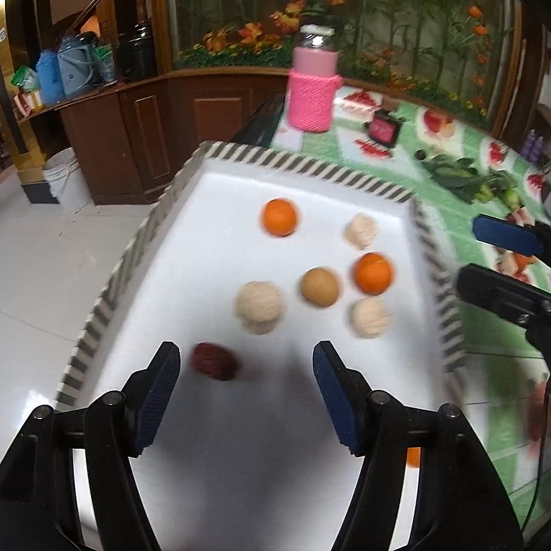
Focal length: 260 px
Operator: Is there more horizontal room between the beige chunk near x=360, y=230 and the right edge of the photo than between it and the left edge?
Robot: no
Operator: Turn the image a quarter turn counterclockwise. Which of the orange near x=372, y=272 or the brown fruit near x=212, y=360 would then be further right?
Robot: the brown fruit
Operator: Turn the image upside down: which of the brown fruit near x=212, y=360 or the beige chunk would now appear higher?
Robot: the brown fruit
Operator: If the brown fruit near x=212, y=360 stays put and the orange near x=372, y=272 is nudged sideways toward it, is the orange near x=372, y=272 nudged left or right?
Robot: left
Operator: If the beige chunk were pushed directly away from the centre of the photo, which way would it move in the image, right or left?
Robot: right
Operator: If you trim the photo inward from its left edge, which gets cut off first, the orange near x=372, y=272 or the brown fruit near x=212, y=360?
Robot: the brown fruit
